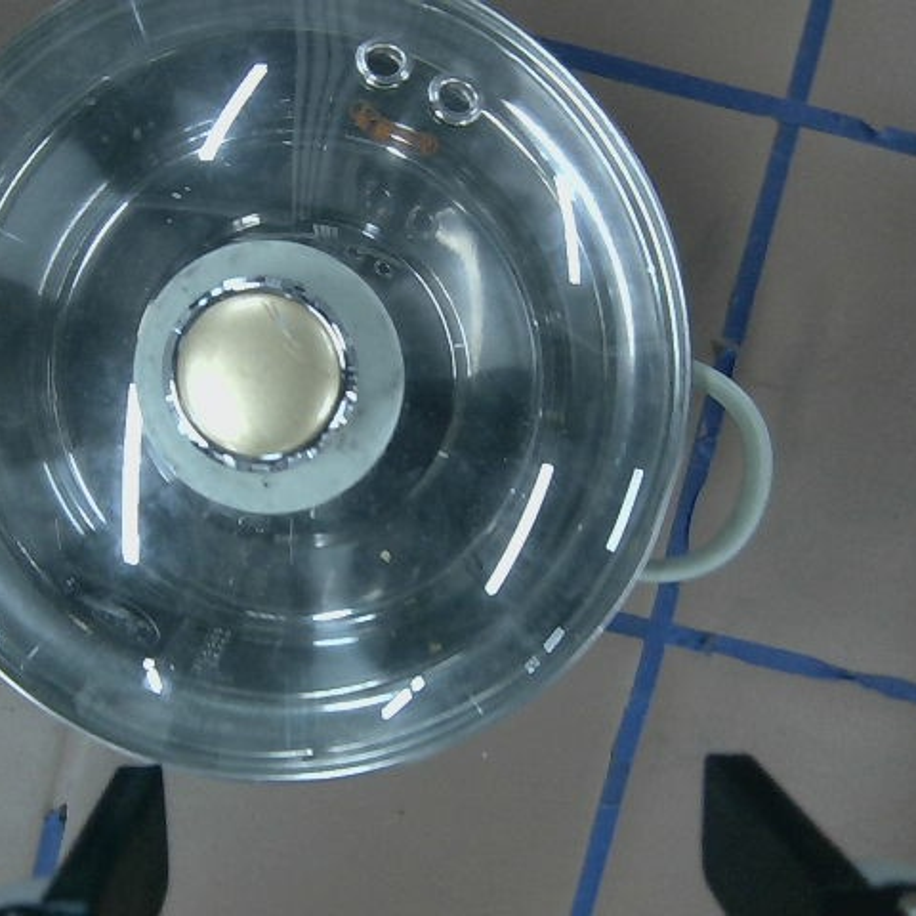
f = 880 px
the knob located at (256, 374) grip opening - 70 millimeters.
